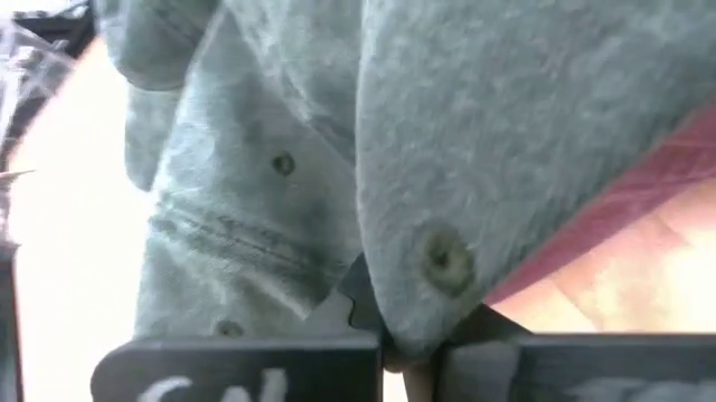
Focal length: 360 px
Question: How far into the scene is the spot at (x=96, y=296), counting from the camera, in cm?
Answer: Approximately 32.4 cm

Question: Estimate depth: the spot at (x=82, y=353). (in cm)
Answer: Approximately 31.6 cm

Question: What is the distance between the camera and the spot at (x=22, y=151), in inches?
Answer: Approximately 19.1 in

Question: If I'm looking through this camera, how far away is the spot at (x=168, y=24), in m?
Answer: Approximately 0.201 m

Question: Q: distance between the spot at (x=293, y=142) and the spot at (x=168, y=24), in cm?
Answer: Approximately 13.7 cm

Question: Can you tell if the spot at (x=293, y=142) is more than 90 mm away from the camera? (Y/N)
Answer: Y

